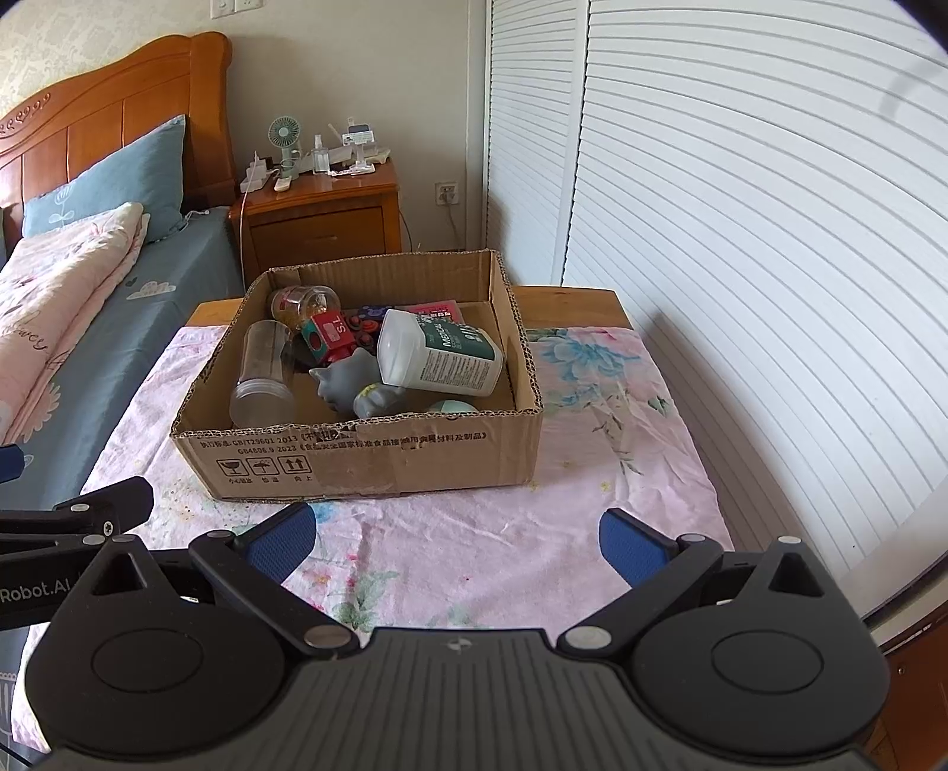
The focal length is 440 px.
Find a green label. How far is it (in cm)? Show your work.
Position in the image: (445, 335)
Opposite edges: (423, 331), (491, 345)
Apparent span = √((491 - 423)² + (345 - 331)²) = 69 px
Real span ≈ 5.2 cm
Distance = focal length × real span / apparent span = 440 × 5.2 / 69 = 33.2 cm
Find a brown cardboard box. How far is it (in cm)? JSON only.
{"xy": [324, 456], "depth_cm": 27.6}
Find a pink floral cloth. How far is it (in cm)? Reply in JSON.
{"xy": [495, 555], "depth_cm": 28.1}
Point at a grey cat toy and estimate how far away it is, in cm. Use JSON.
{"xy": [350, 384], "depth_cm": 32.1}
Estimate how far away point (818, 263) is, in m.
0.281
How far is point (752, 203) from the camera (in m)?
0.343
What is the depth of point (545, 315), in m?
0.481
